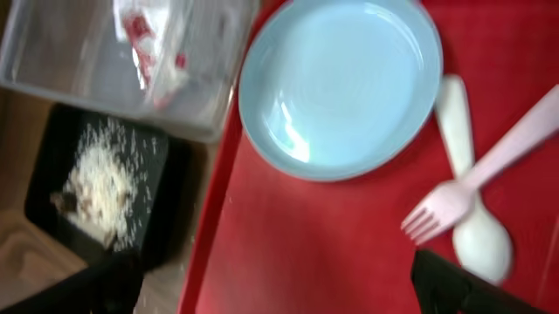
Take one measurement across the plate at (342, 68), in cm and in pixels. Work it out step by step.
Real size ≈ 18.1 cm
Edges: (239, 90), (438, 90)
Size in the image = 438 - 239 = 199 px
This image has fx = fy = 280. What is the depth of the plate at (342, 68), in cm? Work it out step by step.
Distance from the camera = focal length * real size / size in the image = 280 * 18.1 / 199 = 25.5 cm
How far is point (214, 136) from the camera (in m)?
0.327
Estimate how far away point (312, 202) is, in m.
0.269
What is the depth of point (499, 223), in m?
0.199
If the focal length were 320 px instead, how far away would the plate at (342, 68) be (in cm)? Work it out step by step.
Distance from the camera = focal length * real size / size in the image = 320 * 18.1 / 199 = 29.1 cm
